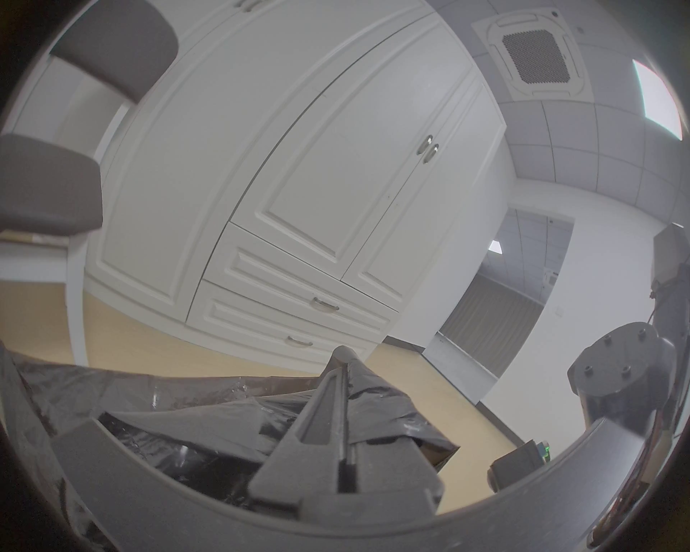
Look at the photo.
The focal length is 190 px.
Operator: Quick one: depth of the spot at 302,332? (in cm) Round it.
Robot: 67
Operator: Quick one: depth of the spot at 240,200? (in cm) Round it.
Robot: 43
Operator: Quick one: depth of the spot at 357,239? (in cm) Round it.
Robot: 62
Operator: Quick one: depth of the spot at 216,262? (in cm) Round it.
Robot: 46
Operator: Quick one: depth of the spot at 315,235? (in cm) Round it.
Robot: 55
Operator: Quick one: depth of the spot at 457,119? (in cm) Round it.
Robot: 58
